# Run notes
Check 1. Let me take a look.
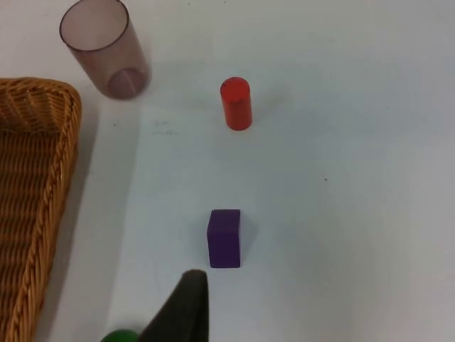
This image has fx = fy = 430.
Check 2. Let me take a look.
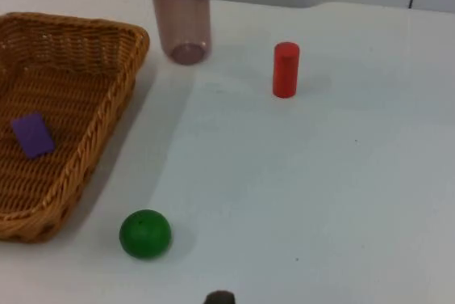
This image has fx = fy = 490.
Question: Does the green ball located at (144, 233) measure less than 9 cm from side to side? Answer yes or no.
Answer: Yes

